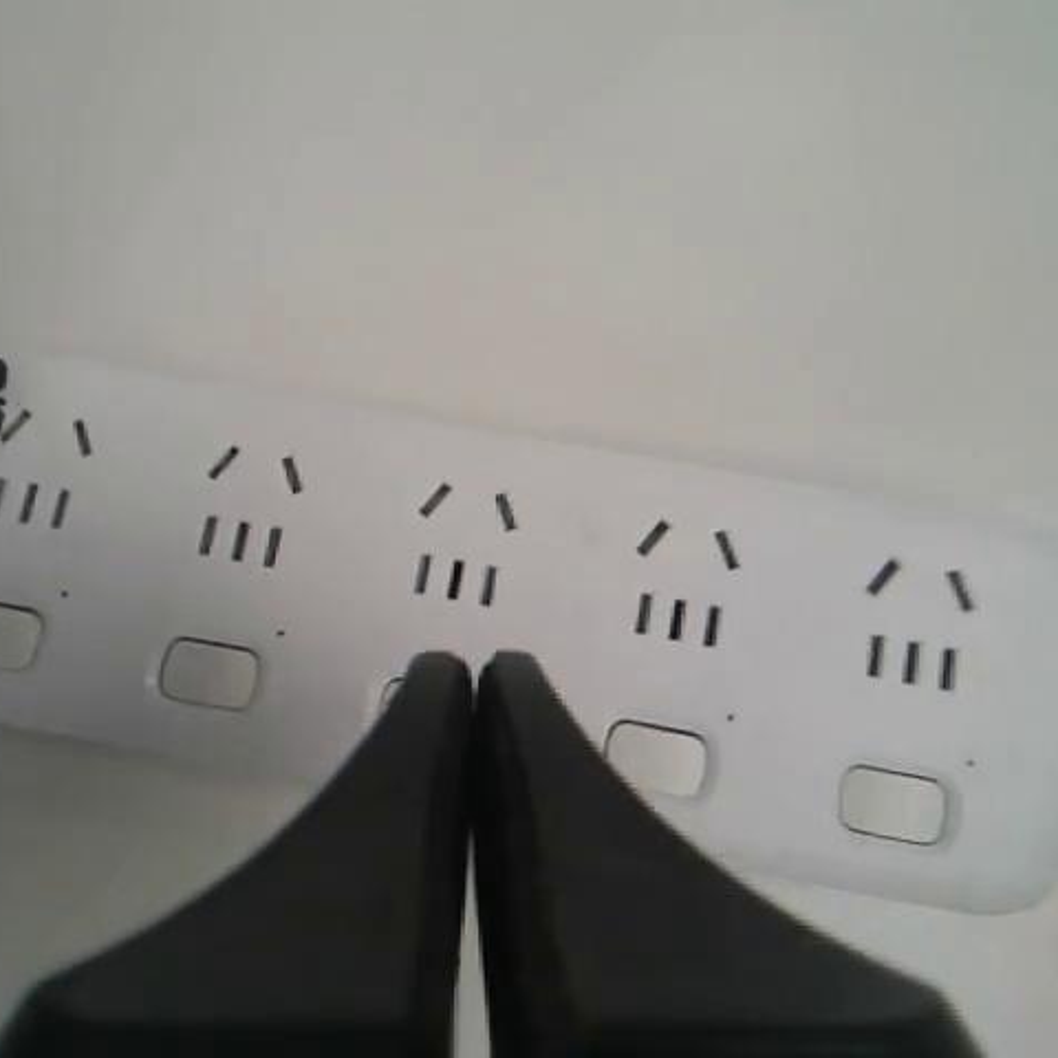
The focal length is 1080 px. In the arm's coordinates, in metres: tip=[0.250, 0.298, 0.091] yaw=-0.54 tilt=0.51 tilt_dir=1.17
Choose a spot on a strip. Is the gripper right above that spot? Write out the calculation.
Strip: at (353, 598)
Going straight down, the gripper lands at: (492, 724)
Offset right in the image ≈ -0.026 m
Offset up in the image ≈ 0.024 m
Image right, in the arm's axes = (cos(yaw), sin(yaw)) = (cos(-0.54), sin(-0.54)) = (0.858, -0.514)
Image up, in the arm's axes = (-sin(yaw), cos(yaw)) = (0.514, 0.858)
Move = offset right · image right + offset up · image up = -0.026 · (0.858, -0.514) + 0.024 · (0.514, 0.858) = (-0.010, 0.034) m
Goal = tip + move = (0.250, 0.298) + (-0.010, 0.034) = (0.240, 0.332) m
Distance to move = √((-0.010)² + 0.034²) = 0.035 m
Lined up (within 0.02 m)? 0.035 ≥ 0.02, so no
